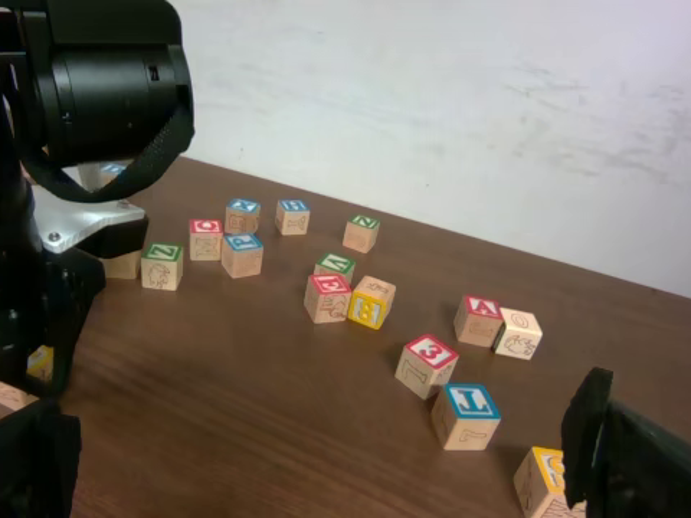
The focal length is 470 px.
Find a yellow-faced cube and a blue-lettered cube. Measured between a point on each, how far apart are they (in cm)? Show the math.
Yellow-faced cube: pixel (375, 294), depth ≈ 40.1 cm
Blue-lettered cube: pixel (242, 249), depth ≈ 43.5 cm
Gap in the image plane ≈ 12.4 cm
Depth gap = 43.5 - 40.1 = 3.4 cm
Straight-line distance = √(gap in the image plane² + depth gap²) = √(12.4² + 3.4²) = 12.9 cm
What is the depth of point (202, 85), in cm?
65.0
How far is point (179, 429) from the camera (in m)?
0.29
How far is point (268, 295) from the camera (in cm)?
42.9
